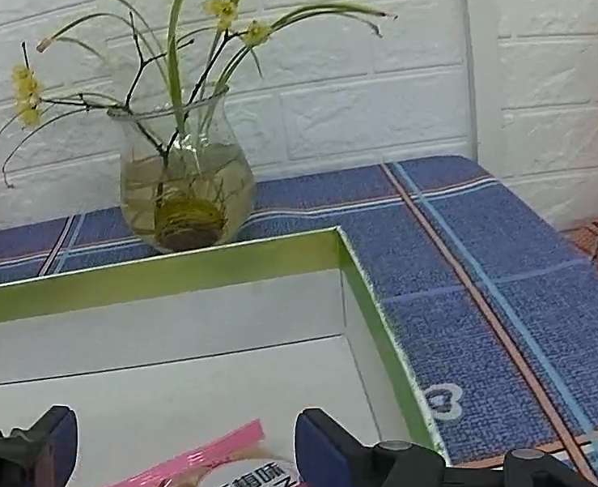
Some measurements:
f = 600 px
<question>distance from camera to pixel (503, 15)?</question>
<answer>Looks like 557 millimetres.</answer>
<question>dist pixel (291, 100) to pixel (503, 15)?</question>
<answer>236 millimetres</answer>
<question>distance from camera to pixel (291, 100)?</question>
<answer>Approximately 574 millimetres.</answer>
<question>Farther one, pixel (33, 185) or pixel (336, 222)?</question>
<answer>That's pixel (33, 185).</answer>
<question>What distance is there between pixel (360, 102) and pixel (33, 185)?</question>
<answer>Around 342 millimetres.</answer>
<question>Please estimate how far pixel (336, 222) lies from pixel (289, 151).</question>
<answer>They're about 129 millimetres apart.</answer>
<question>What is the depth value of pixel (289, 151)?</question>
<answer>Around 596 millimetres.</answer>
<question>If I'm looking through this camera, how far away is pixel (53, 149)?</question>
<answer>Depth: 565 millimetres.</answer>
